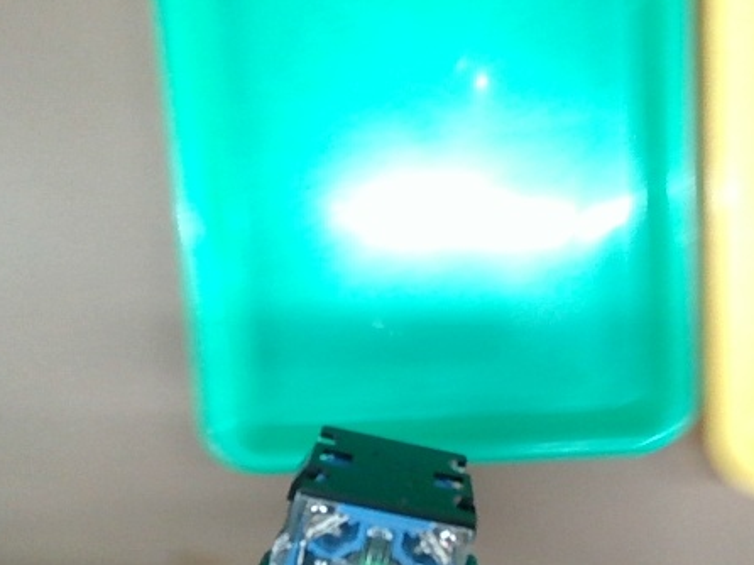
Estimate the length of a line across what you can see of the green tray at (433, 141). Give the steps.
Physical size ≈ 25.6 cm
Edges: (176, 208), (693, 202)
Apparent size = sqrt((693 - 176)^2 + (208 - 202)^2) = 517 px
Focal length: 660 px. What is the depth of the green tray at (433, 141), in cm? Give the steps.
Distance from the camera = focal length * physical size / apparent size = 660 * 25.6 / 517 = 32.7 cm
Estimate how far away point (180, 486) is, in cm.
37.2
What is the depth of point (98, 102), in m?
0.345
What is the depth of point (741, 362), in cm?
33.1
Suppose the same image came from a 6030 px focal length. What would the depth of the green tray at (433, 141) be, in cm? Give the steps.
Distance from the camera = focal length * physical size / apparent size = 6030 * 25.6 / 517 = 298.6 cm
